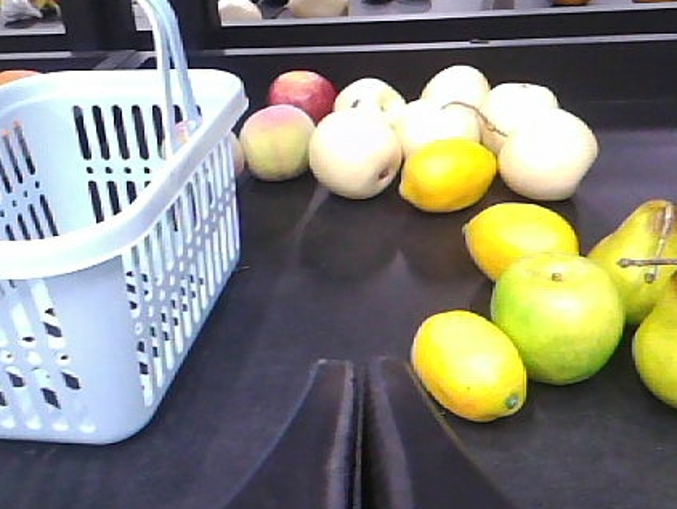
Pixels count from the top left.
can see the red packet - No
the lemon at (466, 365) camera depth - 45.7 centimeters
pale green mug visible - No
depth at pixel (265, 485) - 8.3 centimeters
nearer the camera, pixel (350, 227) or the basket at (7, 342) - The basket at (7, 342)
